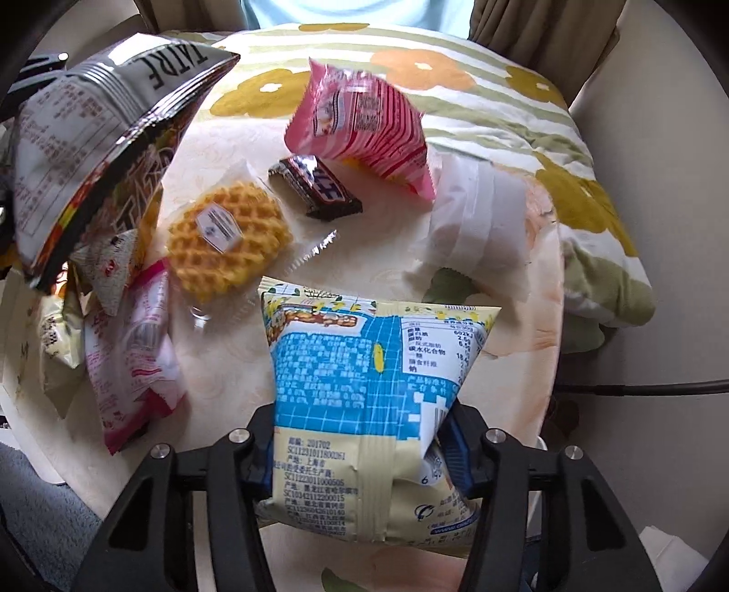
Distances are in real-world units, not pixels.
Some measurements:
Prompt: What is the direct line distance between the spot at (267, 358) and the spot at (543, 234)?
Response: around 21.5 cm

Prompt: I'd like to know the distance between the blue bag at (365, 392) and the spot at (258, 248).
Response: around 11.8 cm

